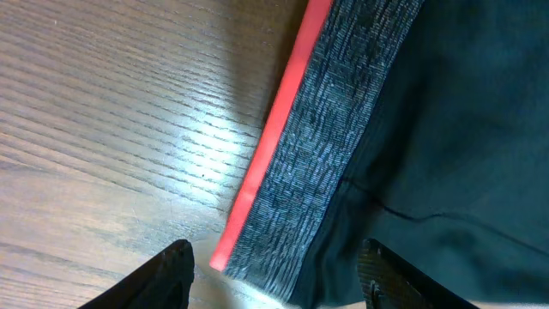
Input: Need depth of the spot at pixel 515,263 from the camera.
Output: around 19.0 cm
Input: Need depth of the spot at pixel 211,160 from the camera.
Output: around 16.0 cm
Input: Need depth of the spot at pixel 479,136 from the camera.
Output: around 15.3 cm
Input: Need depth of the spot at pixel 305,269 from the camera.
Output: around 18.8 cm
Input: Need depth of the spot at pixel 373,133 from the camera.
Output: around 15.4 cm
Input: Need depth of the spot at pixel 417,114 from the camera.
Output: around 15.1 cm
